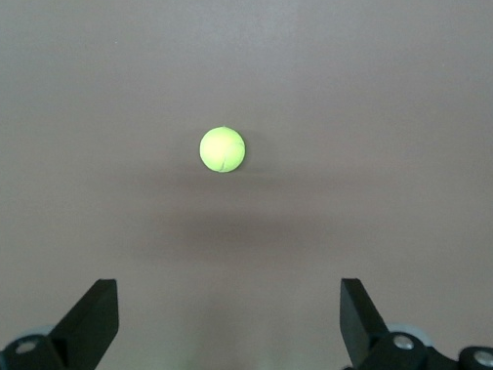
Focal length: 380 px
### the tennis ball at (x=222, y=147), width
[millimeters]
roughly 64 mm

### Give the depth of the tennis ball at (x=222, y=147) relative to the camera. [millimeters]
roughly 530 mm

